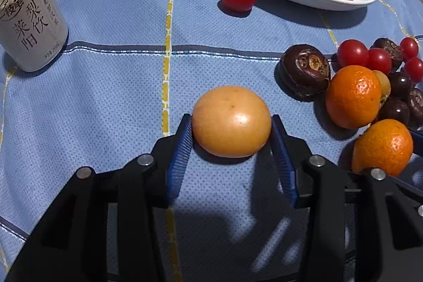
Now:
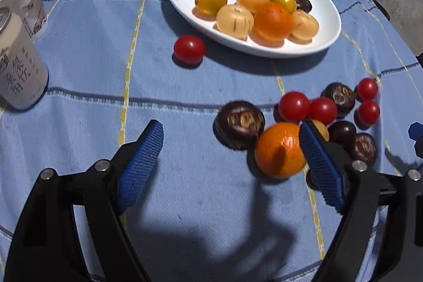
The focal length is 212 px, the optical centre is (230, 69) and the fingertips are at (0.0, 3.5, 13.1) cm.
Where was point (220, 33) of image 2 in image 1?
out of view
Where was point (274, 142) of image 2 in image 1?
[352, 83]
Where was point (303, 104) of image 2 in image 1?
[362, 52]
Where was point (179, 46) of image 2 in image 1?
out of view
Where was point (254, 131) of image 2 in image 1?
[324, 75]
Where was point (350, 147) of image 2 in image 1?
[407, 100]
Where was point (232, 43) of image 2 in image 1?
out of view
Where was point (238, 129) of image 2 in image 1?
[308, 73]
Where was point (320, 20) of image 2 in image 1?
out of view
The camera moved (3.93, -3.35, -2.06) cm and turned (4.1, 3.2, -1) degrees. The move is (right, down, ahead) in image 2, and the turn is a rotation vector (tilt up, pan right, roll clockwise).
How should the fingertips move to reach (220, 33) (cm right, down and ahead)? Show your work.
Match in image 1: out of view, so can't triangulate
Estimated depth: about 19.9 cm
Right of the camera = (x - centre x) * depth / focal length = (220 - 230) * 19.9 / 212 = -0.9 cm
Down from the camera = (y - centre y) * depth / focal length = (33 - 69) * 19.9 / 212 = -3.4 cm
Offset = (right, down, depth) - fingertips = (-0.9, -3.4, 19.9) - (0.0, 3.5, 13.1) = (-0.9, -6.9, 6.8) cm
If I closed now, would that point be between the fingertips? no
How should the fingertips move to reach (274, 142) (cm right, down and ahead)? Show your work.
Match in image 1: (352, 83)
Lens distortion: too large to triangulate
Estimated depth: about 14.3 cm
Right of the camera: about 3.2 cm
Down from the camera: about 5.3 cm
Offset = (right, down, depth) - fingertips = (3.2, 5.3, 14.3) - (0.0, 3.5, 13.1) = (3.2, 1.8, 1.2) cm
If I closed now, would that point be between the fingertips? no
